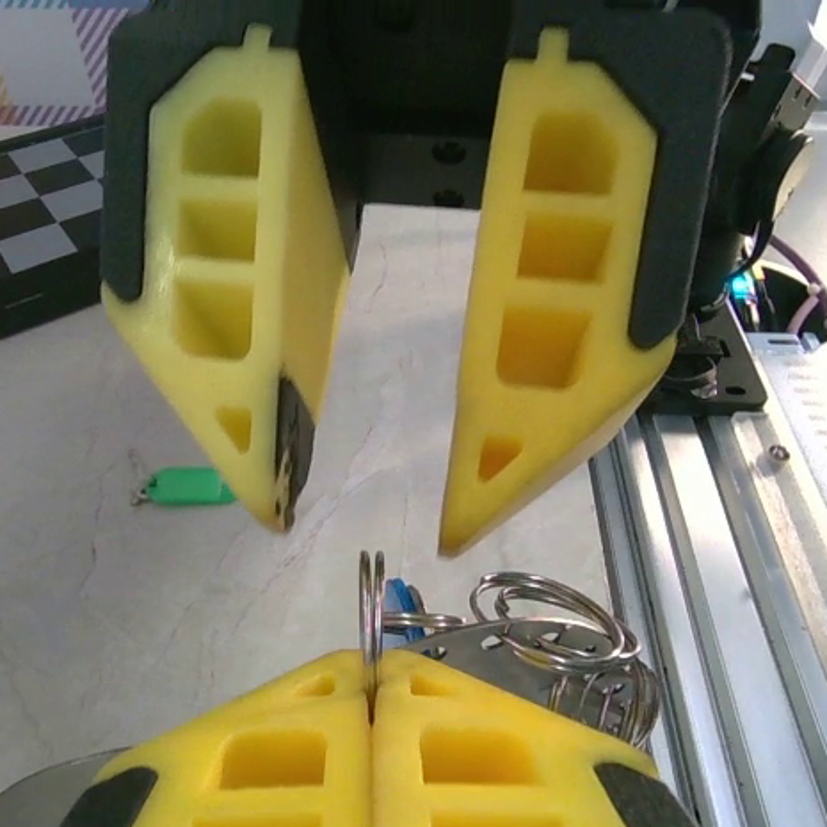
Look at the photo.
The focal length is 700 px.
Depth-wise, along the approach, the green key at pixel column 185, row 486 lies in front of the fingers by 228 mm.
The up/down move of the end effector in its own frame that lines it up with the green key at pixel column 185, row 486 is 103 mm down.
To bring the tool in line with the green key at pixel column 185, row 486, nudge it left.
